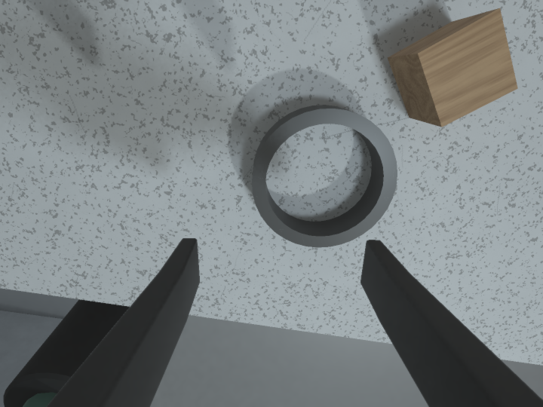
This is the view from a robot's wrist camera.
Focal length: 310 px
Whether the block is to the gripper's right. True or false? True.
what in-plane offset gets the end effector aligned with the surface at (516,281) in the wrist cam view
Answer in a sentence. The end effector points straight at the surface at (516,281) after shifting 20.4 cm to the right and 8.3 cm down.
How far does the hand need to go straight ahead to be even with the roll of tape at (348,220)? Answer in a sentence. Only counting the approach direction, the roll of tape is forward of the fingertip plane by 8.7 cm.
Which way is the roll of tape from the fingertips, left or right, and how far? Answer in a sentence. Compared with the fingertips, the roll of tape sits off to the side by 5.2 cm to the right.
Give the sideways, vertical and forward/back distances from the fingertips to the surface at (363,41). Answer in a sentence. For the tool tip to get to the surface at (363,41), move it 5.4 cm to the right, 9.7 cm up and 9.7 cm forward.
